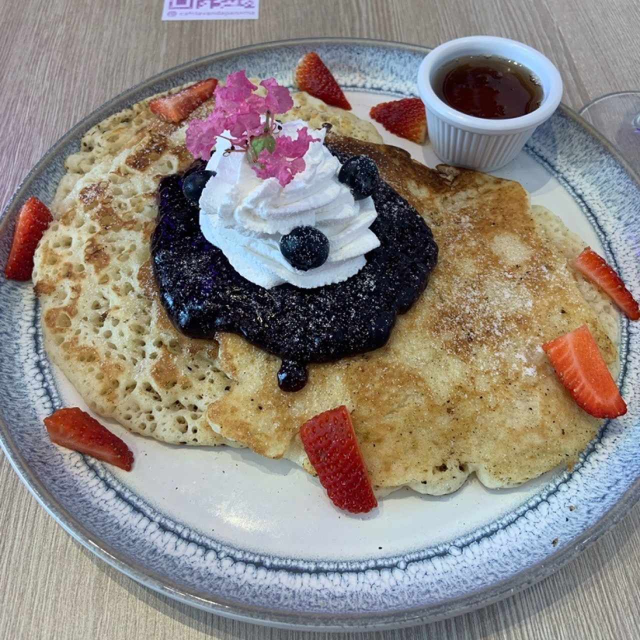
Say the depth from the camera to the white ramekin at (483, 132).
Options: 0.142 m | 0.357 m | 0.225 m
0.357 m
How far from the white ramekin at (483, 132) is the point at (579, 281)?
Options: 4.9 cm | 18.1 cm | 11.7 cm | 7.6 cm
7.6 cm
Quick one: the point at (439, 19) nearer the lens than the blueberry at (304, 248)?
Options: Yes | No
No
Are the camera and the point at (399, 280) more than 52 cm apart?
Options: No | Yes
No
